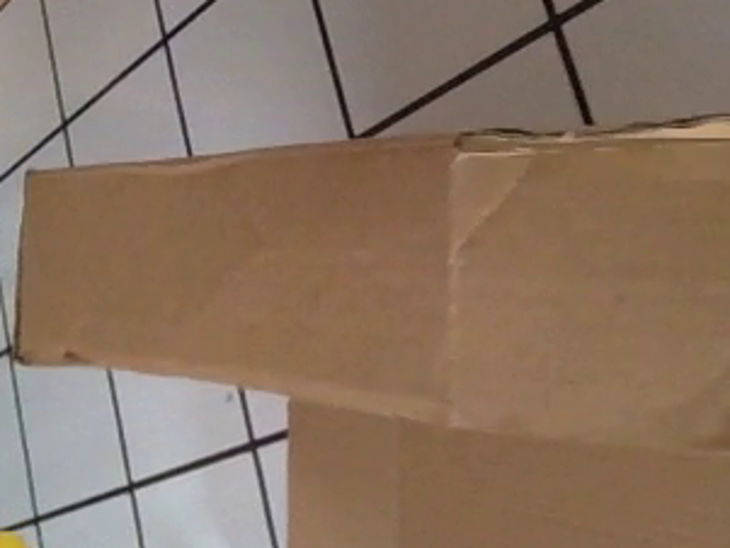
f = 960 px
- Work out how far the point at <217, 69> is from the camera's viewpoint. Give it in centimeters.
- Roughly 44.1 centimeters from the viewpoint.
- Could you check which is nearer to the camera, the point at <54, 362> or the point at <66, 56>?
- the point at <54, 362>
- Estimate the camera's range to the point at <428, 93>. Give it in centimeters.
- Approximately 35.5 centimeters.
- Distance from camera: which is greater, the point at <42, 394> or the point at <549, 292>?
- Farther: the point at <42, 394>
- how far is it the point at <66, 56> to the point at <217, 69>
Give it in centimeters.
- They're about 13.5 centimeters apart.
- What depth would a depth sensor at the camera report for the point at <445, 246>? Give it in centimeters.
- 15.9 centimeters from the camera.
